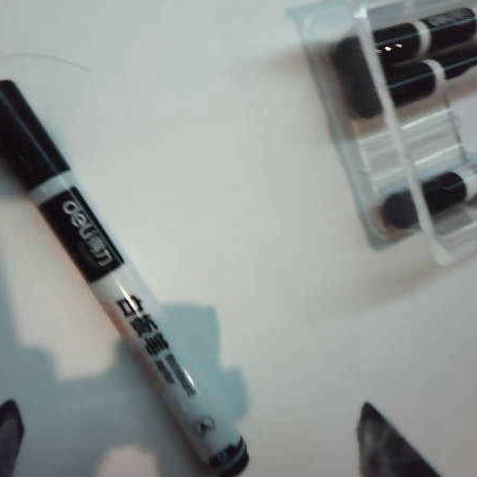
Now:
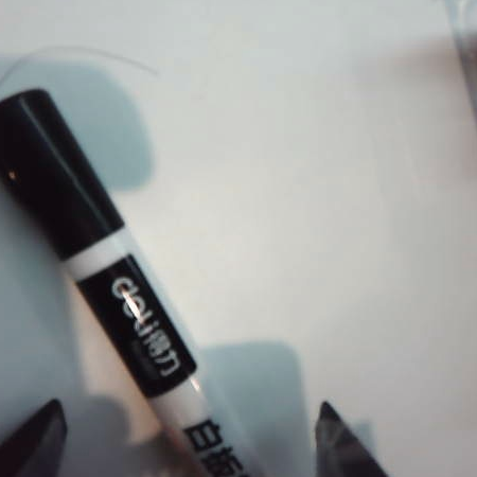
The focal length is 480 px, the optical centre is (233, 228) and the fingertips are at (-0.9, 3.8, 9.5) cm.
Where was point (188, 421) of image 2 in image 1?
[119, 296]
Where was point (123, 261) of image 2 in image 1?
[69, 191]
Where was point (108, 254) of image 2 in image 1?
[58, 187]
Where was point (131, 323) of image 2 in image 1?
[77, 230]
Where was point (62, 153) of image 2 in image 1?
[23, 120]
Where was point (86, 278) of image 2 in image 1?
[43, 203]
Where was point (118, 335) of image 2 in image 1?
[67, 240]
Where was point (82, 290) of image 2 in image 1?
[41, 211]
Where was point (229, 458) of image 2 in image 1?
[148, 321]
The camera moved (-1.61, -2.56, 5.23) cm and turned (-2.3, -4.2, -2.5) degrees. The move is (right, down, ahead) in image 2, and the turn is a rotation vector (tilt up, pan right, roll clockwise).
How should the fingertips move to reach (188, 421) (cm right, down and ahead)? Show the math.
Match in image 1: (119, 296)
Lens distortion: small
Without the rotation = (119, 296) rotated by (2.3, 4.2, 2.5) degrees = (154, 271)
Disparity in y = 271 − 421 = -150 px
Pixels from centre = 271 − 228 = 43 px
Depth = (focal length × move down − pixels from centre × move ahead) ÷ disparity = (480 × (-2.56) − 43 × 5.23) ÷ (-150) = (-1228.8 − 224.89) ÷ (-150) = -1453.69 ÷ (-150) = 9.7 cm
Right of the camera = (x − centre x) × depth ÷ focal length = (188 − 233) × 9.7 ÷ 480 = -0.9 cm
Down from the camera = (y − centre y) × depth ÷ focal length = (421 − 228) × 9.7 ÷ 480 = 3.9 cm
From the fingertips = (right, down, depth) − fingertips = (-0.9, 3.9, 9.7) − (-0.9, 3.8, 9.5) = (0.0, 0.1, 0.2) cm
Would the fingertips close on that exact spot? yes
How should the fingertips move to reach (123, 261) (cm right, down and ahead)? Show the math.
Match in image 1: (69, 191)
Lens distortion: small
Without the rotation = (69, 191) rotated by (2.3, 4.2, 2.5) degrees = (109, 166)
Disparity in y = 166 − 261 = -95 px
Pixels from centre = 166 − 228 = -62 px
Depth = (focal length × move down − pixels from centre × move ahead) ÷ disparity = (480 × (-2.56) − (-62) × 5.23) ÷ (-95) = (-1228.8 − (-324.26)) ÷ (-95) = -904.54 ÷ (-95) = 9.5 cm
Right of the camera = (x − centre x) × depth ÷ focal length = (123 − 233) × 9.5 ÷ 480 = -2.2 cm
Down from the camera = (y − centre y) × depth ÷ focal length = (261 − 228) × 9.5 ÷ 480 = 0.7 cm
From the fingertips = (right, down, depth) − fingertips = (-2.2, 0.7, 9.5) − (-0.9, 3.8, 9.5) = (-1.3, -3.1, 0.0) cm
Would the fingertips close on that exact spot? no
